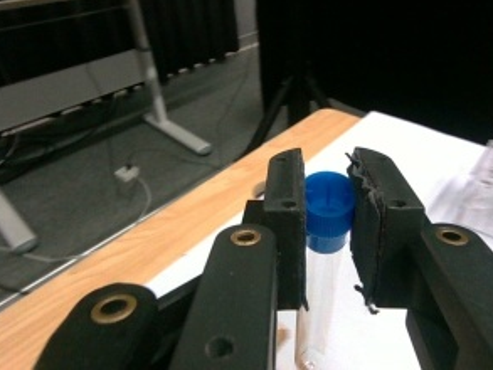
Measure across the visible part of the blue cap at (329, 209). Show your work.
True size: about 2.1 cm
Edges: (329, 172), (331, 251)
Size in pixels = sqrt((331 - 329)^2 + (251 - 172)^2) = 79 px
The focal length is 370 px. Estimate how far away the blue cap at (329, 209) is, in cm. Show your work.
Depth = focal length * true size / size in pixels = 370 * 2.1 / 79 = 9.8 cm
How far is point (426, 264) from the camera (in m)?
0.068
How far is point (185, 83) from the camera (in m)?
2.294
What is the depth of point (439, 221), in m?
0.412
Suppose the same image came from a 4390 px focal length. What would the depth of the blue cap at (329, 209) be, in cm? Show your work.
Depth = focal length * true size / size in pixels = 4390 * 2.1 / 79 = 116.7 cm
